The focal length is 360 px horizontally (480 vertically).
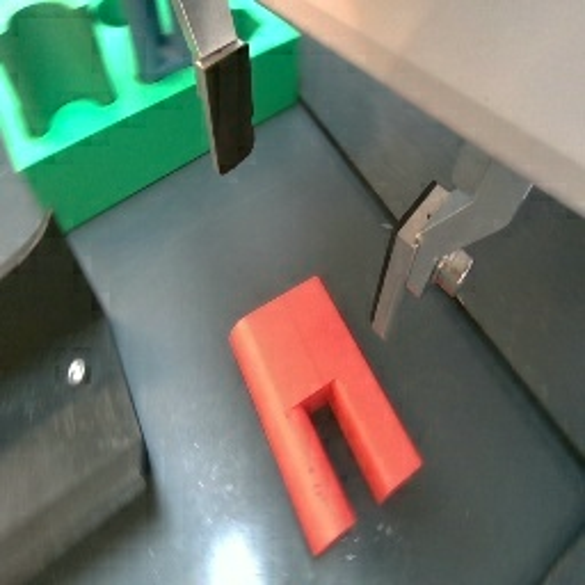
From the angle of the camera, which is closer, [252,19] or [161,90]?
[161,90]

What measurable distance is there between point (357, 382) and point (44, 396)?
0.584 ft

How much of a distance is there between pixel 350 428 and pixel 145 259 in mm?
169

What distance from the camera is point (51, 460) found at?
188 millimetres

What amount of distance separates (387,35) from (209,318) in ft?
0.615

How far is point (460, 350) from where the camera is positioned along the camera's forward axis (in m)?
0.230

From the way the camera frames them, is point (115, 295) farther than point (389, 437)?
Yes

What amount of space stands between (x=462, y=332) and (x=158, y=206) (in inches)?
9.20

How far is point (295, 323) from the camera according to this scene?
0.209 m

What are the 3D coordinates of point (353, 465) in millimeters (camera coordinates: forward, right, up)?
(197, 37, -72)

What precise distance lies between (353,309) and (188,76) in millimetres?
183

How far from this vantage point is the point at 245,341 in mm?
204

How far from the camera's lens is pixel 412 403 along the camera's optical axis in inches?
8.42

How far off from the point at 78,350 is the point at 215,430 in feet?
0.306

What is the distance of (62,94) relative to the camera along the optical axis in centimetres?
25.0

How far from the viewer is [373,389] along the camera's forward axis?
0.192 m

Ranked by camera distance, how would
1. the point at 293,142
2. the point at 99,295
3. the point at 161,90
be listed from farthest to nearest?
the point at 293,142 > the point at 161,90 > the point at 99,295

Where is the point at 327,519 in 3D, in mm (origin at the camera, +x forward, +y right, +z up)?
(163, 19, -78)

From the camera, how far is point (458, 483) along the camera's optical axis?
194 mm

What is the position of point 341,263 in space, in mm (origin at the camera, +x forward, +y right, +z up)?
(259, 41, 16)

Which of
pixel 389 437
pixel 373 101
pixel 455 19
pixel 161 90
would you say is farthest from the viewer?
pixel 373 101

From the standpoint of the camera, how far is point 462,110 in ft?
0.218

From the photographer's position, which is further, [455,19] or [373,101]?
[373,101]
